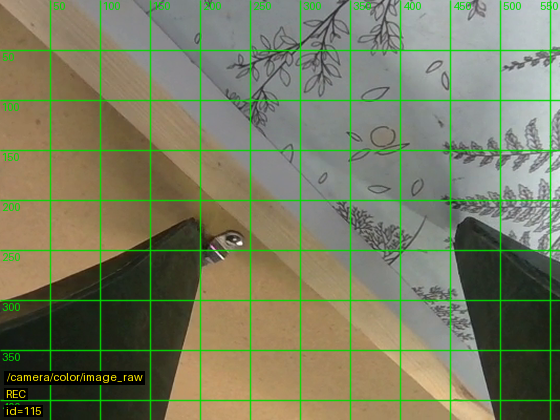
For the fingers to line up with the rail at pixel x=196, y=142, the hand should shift 3.4 cm to the left.
